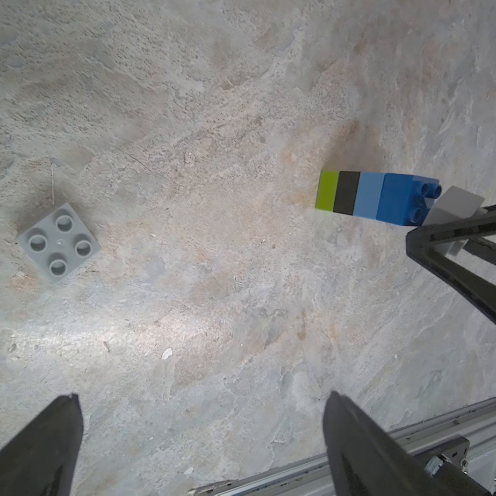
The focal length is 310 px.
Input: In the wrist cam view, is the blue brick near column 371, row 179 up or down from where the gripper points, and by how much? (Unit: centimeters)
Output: 1.5 centimeters up
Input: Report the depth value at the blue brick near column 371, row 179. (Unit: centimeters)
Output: 23.2 centimeters
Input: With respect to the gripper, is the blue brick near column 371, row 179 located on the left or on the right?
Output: right
